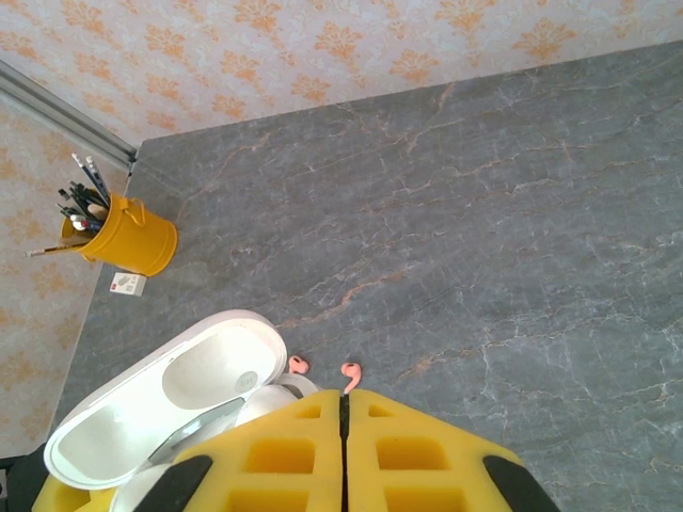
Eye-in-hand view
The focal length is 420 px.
Measure the straight-line distance from the surface at (492, 224) to the surface at (26, 99). (in centimeters) No need to be exact. Reply in plain English.

Just about 70 centimeters.

Who's closer to the camera, the pink bud at (299, 364) or the surface at (205, 84)? Reply in plain English.

It looks like the pink bud at (299, 364) is nearer.

how far away is the surface at (340, 434) from the camera in this shot
(in centimeters) No need to be exact. Reply in plain English.

I'd estimate 7 centimeters.

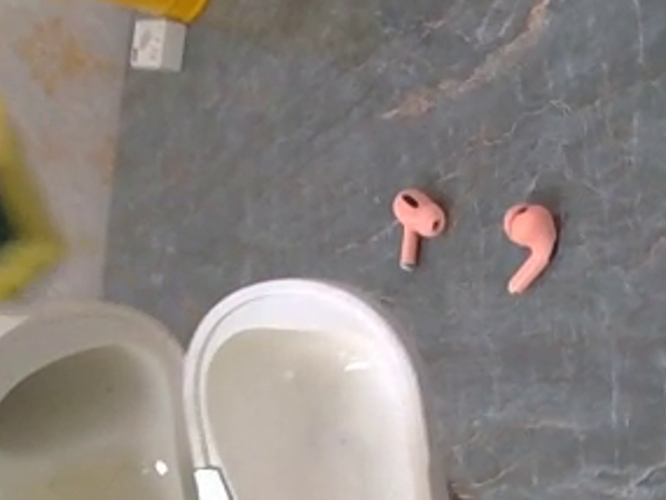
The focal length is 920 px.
Measure the straight-line distance from the pink earbuds at (414, 223) to the white charging case at (150, 496). (in centimeters) No need to be exact. Reply in plain English.

Just about 28 centimeters.

Who's closer to the camera, the white charging case at (150, 496) or the pink earbuds at (414, 223)? Reply in plain English.

It looks like the white charging case is nearer.

how far away is the surface at (120, 384) from the camera in this shot
(in centimeters) No need to be exact. Reply in plain English.

I'd estimate 9 centimeters.

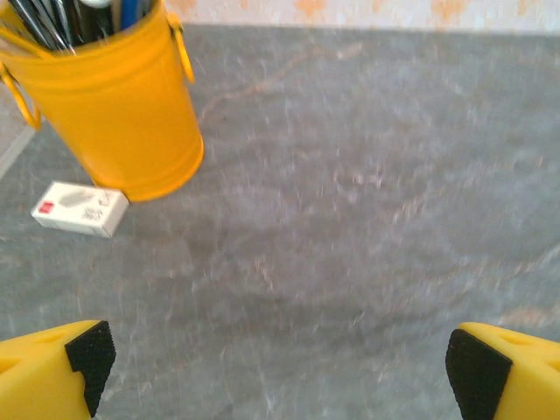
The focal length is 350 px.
Measure the straight-line distance from the yellow cup at (115, 105) to the small white box at (80, 209). (in centimeters) No need to be exact. Reply in plain English.

Just about 9 centimeters.

Who's closer to the camera, the surface at (217, 270) or the yellow cup at (115, 105)? Reply in plain English.

It looks like the yellow cup at (115, 105) is nearer.

how far away is the small white box at (80, 209) from the camera in this shot
(in centimeters) No need to be exact. Reply in plain English.

I'd estimate 24 centimeters.

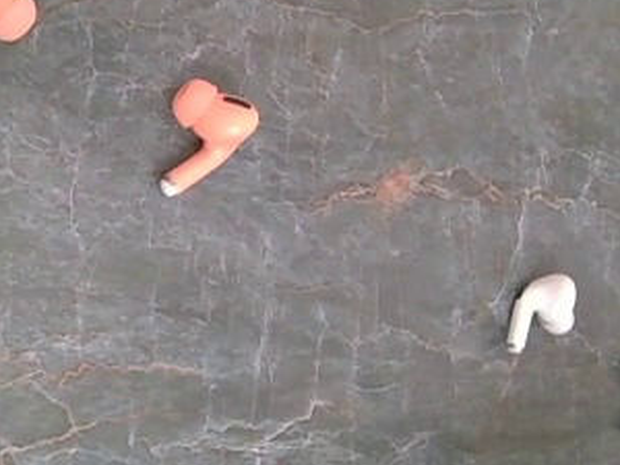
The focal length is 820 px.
Measure the straight-line distance from the surface at (222, 85) to the surface at (112, 375). (in centimeters) No need to be exact. Reply in plain English.

Just about 8 centimeters.

Who's closer to the camera, the surface at (455, 67) or the surface at (158, 77)? Reply in plain English.

It looks like the surface at (158, 77) is nearer.

how far away is the surface at (112, 375) from the camera in this shot
(in centimeters) No need to be exact. Reply in plain English.

I'd estimate 21 centimeters.

